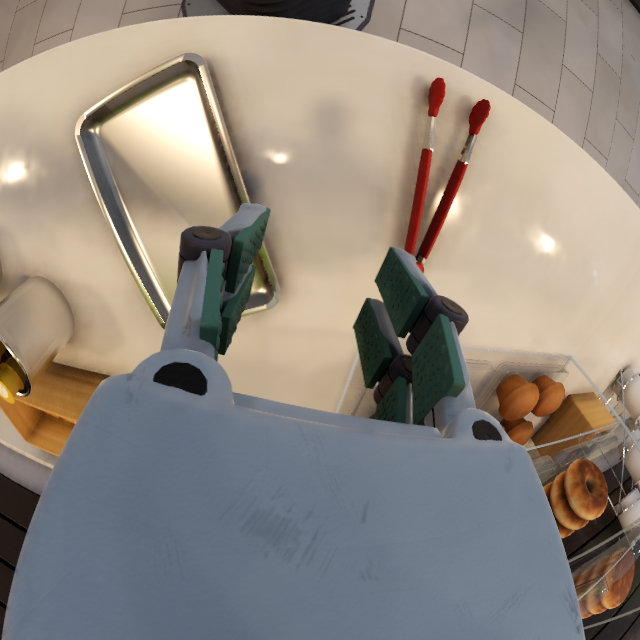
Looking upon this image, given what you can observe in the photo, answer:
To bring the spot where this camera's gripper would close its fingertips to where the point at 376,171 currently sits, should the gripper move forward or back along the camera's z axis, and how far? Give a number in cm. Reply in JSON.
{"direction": "forward", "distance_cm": 9.9}

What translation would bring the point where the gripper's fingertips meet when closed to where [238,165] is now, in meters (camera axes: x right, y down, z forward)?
(-0.067, -0.117, 0.088)

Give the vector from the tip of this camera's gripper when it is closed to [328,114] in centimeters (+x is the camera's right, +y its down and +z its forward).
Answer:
(0.9, -15.5, 6.9)

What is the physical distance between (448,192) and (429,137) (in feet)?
0.17

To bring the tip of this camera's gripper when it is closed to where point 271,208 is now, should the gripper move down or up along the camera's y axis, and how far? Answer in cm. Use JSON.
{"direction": "up", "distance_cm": 8.4}

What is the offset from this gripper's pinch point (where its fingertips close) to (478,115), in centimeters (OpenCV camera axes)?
(14.2, -16.7, 5.7)

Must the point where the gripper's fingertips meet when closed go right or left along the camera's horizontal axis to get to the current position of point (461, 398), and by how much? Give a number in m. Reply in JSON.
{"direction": "right", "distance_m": 0.036}

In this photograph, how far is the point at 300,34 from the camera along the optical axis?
15.3 centimetres

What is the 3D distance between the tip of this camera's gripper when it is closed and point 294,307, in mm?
173

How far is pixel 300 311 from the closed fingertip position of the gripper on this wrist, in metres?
0.17

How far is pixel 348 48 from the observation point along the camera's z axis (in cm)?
16.3

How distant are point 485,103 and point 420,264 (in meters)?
0.17

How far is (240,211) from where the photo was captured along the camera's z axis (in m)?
0.11

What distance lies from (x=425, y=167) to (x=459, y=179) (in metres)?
0.03

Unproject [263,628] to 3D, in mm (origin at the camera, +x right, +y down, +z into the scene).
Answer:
(-5, 28, 15)

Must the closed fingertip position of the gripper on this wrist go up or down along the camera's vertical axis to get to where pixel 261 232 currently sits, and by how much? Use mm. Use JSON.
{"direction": "up", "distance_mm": 24}

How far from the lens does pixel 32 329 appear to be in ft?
0.67

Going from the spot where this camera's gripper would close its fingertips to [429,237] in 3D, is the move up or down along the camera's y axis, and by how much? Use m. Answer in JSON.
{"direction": "up", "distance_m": 0.062}

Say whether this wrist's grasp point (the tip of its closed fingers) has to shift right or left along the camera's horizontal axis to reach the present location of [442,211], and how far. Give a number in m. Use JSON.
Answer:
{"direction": "right", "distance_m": 0.111}

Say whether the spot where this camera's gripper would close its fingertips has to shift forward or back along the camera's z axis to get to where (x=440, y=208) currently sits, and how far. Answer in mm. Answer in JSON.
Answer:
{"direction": "forward", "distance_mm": 106}
